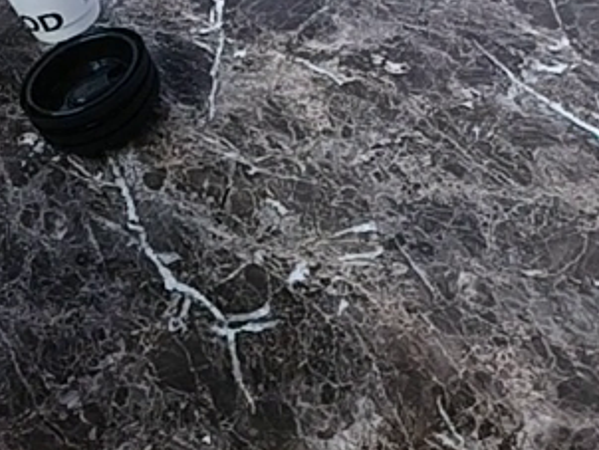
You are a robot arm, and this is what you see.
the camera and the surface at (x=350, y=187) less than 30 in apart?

yes

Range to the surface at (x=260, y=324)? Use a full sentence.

Along the camera's viewing axis, the surface at (x=260, y=324) is 13.7 in out.

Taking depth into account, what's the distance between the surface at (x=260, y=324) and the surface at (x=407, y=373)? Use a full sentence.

In the real scene, the surface at (x=260, y=324) and the surface at (x=407, y=373) are separated by 3.1 in, point to point.

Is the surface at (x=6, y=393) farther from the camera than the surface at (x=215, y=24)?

no

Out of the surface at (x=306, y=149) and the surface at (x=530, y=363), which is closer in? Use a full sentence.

The nearer to the camera, of the surface at (x=306, y=149) and the surface at (x=530, y=363), is the surface at (x=530, y=363).

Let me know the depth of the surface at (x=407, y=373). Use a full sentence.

From the viewpoint of this photo, the surface at (x=407, y=373) is 12.7 in away.

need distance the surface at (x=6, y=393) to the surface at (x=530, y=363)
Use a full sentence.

The estimated distance from the surface at (x=530, y=363) to the surface at (x=6, y=393) is 10.8 in.

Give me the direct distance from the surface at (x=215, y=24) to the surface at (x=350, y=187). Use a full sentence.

Measured in 3D, the distance from the surface at (x=215, y=24) to the surface at (x=350, y=187) is 7.2 in.

